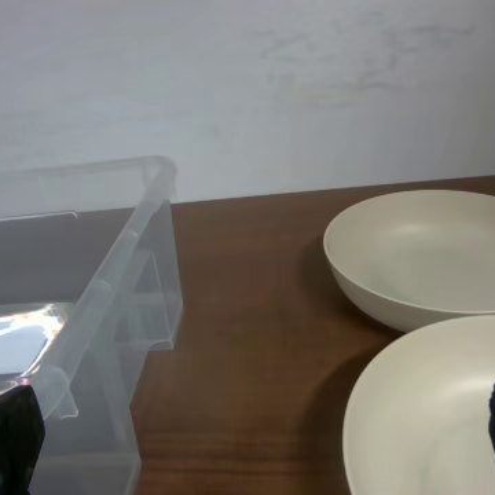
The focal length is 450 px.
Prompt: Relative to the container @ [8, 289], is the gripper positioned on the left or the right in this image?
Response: right

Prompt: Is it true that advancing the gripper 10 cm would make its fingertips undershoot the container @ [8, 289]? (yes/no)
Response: yes

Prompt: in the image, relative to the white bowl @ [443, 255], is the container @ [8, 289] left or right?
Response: left

